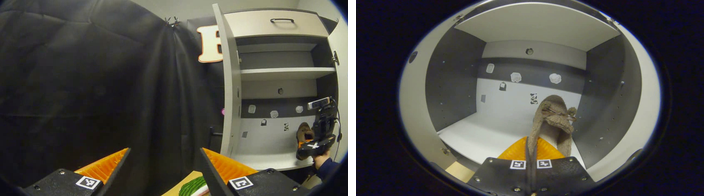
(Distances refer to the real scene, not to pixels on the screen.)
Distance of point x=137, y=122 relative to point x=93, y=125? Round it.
Around 0.22 m.
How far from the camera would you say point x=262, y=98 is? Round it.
Roughly 0.62 m.
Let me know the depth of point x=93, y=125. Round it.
Somewhere near 0.41 m.
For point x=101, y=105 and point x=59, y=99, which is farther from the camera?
Probably point x=101, y=105.
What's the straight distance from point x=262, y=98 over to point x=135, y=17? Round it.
roughly 0.88 m
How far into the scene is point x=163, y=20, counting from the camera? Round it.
The camera is 0.87 m from point x=163, y=20.
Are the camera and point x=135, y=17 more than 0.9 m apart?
no
